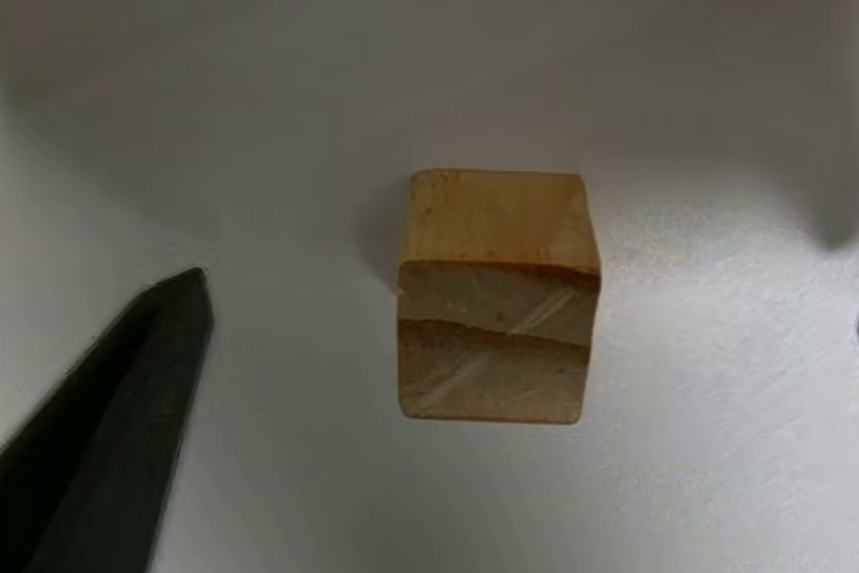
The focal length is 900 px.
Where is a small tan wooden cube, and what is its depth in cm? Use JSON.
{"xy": [501, 273], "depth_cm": 10.4}
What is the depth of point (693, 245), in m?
0.139
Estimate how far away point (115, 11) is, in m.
0.120
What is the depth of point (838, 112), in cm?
12.7
